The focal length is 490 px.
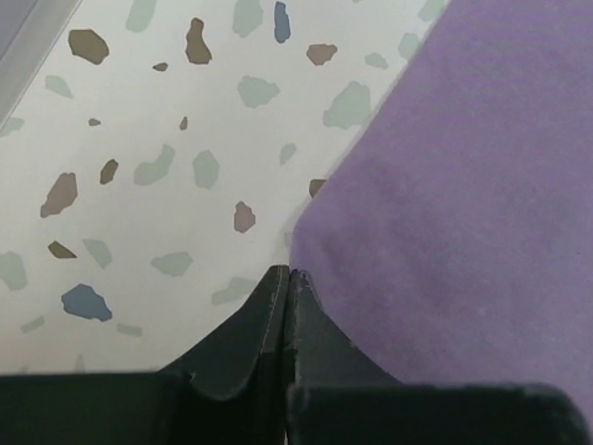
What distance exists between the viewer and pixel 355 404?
0.033m

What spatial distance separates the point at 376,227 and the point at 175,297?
0.078 m

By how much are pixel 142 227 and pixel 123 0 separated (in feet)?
0.304

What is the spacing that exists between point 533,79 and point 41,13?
0.648 feet

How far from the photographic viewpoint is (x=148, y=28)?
19.1 centimetres

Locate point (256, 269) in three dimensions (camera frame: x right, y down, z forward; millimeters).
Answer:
(-14, 17, 177)

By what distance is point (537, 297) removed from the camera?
157 mm

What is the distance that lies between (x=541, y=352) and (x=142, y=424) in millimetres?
155

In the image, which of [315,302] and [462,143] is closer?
[315,302]

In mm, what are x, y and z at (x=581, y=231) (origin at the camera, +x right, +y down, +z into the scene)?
(94, 3, 155)

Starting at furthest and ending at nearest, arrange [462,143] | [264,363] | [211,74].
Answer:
[211,74]
[462,143]
[264,363]

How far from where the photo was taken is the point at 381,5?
0.173 meters

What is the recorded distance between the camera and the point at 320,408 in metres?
0.033

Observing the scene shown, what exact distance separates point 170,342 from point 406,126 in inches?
4.56

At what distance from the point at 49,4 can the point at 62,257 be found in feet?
0.349

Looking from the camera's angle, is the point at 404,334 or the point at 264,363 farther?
the point at 404,334

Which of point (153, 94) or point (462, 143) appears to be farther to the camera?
point (153, 94)

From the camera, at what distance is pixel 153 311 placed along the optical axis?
184 mm

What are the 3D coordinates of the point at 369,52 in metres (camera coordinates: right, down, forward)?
(0.027, -0.062, 0.173)

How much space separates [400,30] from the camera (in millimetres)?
171

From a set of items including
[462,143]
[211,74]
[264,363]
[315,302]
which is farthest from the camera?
[211,74]

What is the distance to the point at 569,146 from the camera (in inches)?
6.18

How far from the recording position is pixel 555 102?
6.24 inches
